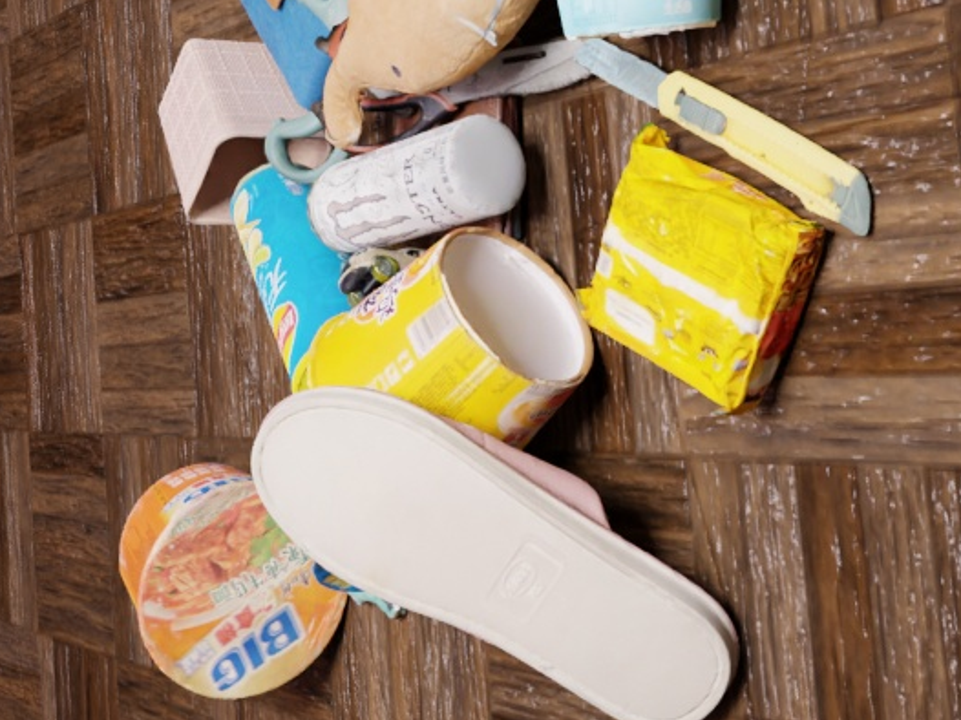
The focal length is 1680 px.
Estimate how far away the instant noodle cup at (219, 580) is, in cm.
118.0
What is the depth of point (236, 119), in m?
1.165
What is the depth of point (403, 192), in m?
0.960
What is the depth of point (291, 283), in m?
1.057
